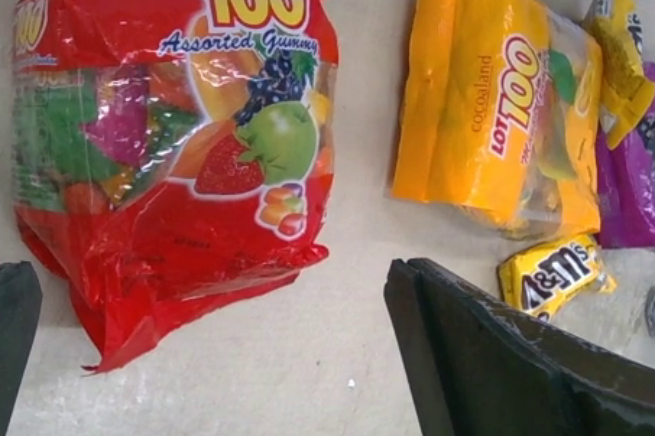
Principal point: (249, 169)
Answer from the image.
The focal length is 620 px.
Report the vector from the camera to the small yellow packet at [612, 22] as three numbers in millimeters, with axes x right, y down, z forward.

(258, -105, 439)

